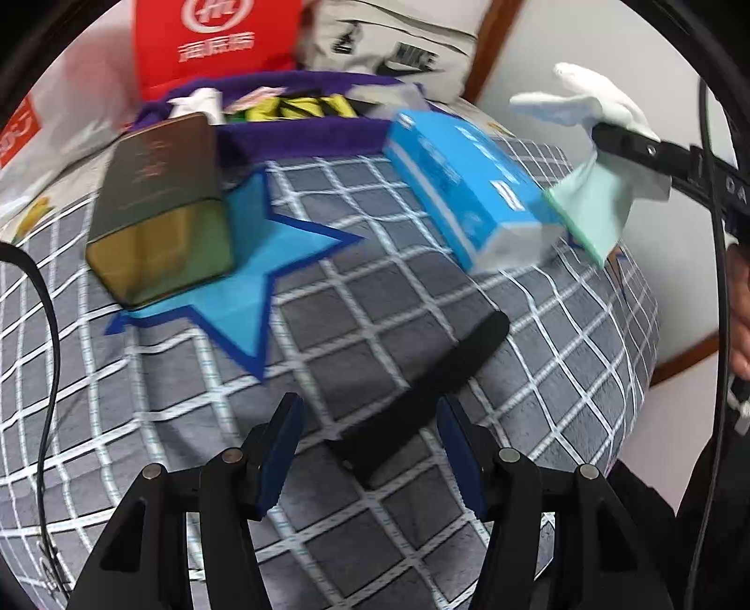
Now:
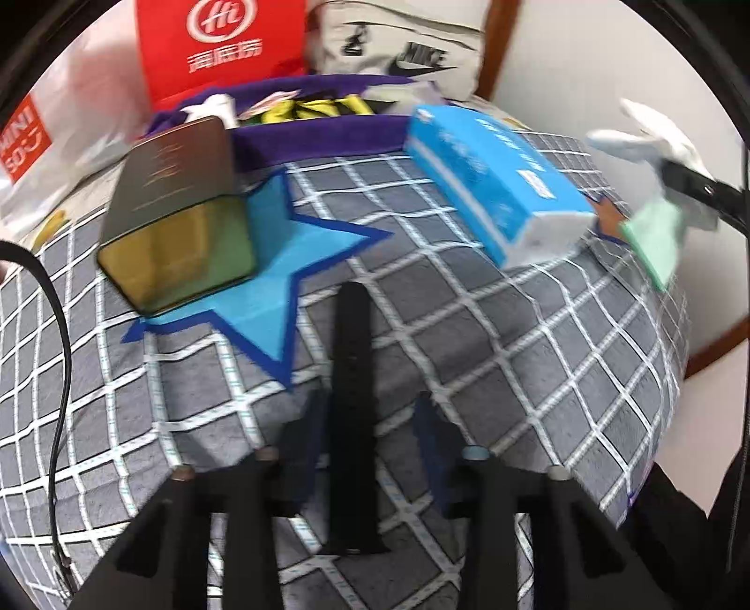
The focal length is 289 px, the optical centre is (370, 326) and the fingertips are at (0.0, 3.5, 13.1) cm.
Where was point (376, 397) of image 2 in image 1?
[345, 391]
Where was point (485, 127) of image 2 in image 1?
[464, 135]
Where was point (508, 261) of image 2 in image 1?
[476, 267]
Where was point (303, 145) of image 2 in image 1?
[285, 144]
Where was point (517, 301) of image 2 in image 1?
[481, 307]
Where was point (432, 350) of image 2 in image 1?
[397, 350]
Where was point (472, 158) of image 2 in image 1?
[447, 166]
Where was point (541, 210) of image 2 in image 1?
[509, 221]
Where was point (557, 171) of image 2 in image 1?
[532, 180]
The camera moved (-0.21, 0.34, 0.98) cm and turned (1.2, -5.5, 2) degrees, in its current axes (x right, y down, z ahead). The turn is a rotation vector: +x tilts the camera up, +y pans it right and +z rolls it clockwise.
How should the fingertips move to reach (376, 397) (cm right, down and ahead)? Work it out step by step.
Match in image 1: (345, 391)
Lens distortion: small
Without the rotation = (345, 391) rotated by (-1.2, 5.5, -2) degrees = (375, 398)
Disparity in x = 375 − 376 = -1 px, too small to triangulate
Depth ≈ 12.8 cm
Right of the camera ≈ 0.3 cm
Down from the camera ≈ 3.3 cm
Offset = (right, down, depth) − fingertips = (0.3, 3.3, 12.8) − (0.0, 3.5, 13.1) = (0.3, -0.2, -0.3) cm
Between the fingers? yes
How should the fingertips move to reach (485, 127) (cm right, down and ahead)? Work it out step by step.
Match in image 1: (464, 135)
Lens distortion: too large to triangulate
Depth ≈ 17.9 cm
Right of the camera ≈ 9.4 cm
Down from the camera ≈ -16.1 cm
Offset = (right, down, depth) − fingertips = (9.4, -16.1, 17.9) − (0.0, 3.5, 13.1) = (9.4, -19.6, 4.8) cm
Between the fingers? no
